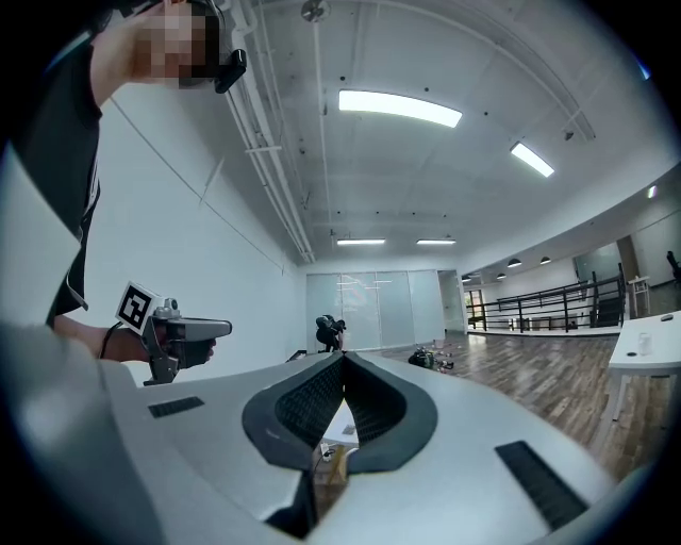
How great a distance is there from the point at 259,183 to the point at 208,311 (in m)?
2.101

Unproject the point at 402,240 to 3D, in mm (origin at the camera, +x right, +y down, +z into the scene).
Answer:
(2011, -1195, 5240)

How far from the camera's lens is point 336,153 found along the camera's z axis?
8.012 ft

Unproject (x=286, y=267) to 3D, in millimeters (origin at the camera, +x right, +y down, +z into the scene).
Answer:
(-1379, -177, 3764)

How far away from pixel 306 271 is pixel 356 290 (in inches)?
64.42

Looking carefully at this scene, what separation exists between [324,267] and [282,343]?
2.553 m

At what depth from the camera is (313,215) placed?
13.667 ft

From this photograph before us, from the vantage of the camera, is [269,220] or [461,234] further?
[461,234]

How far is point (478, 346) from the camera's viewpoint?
3037 millimetres

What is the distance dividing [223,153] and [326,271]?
12.888ft

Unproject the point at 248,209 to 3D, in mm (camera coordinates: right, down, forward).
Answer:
(-1354, -937, 2000)

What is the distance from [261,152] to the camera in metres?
1.377

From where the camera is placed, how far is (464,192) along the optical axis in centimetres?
317.6

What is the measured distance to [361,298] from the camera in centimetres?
479.4

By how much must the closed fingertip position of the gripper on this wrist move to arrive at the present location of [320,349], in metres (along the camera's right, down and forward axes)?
(-0.661, 2.122, 4.309)

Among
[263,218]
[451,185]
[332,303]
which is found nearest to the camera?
[263,218]

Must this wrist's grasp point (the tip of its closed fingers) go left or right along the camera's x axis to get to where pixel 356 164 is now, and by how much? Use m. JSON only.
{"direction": "right", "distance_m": 0.257}

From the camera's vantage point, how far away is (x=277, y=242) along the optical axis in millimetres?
3179

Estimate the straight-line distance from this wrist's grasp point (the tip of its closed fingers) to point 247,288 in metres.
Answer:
2.318

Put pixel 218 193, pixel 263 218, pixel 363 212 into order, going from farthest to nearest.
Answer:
1. pixel 363 212
2. pixel 263 218
3. pixel 218 193

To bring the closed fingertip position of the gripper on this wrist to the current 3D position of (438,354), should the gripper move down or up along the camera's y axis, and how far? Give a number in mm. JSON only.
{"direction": "down", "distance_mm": 1738}

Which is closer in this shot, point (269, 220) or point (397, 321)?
point (269, 220)

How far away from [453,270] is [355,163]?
495.7 centimetres

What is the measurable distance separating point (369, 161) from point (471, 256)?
4508mm

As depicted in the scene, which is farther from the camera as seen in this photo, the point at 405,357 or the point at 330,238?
the point at 330,238

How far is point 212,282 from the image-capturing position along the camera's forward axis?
133.3 centimetres

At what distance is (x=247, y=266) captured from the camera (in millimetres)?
2028
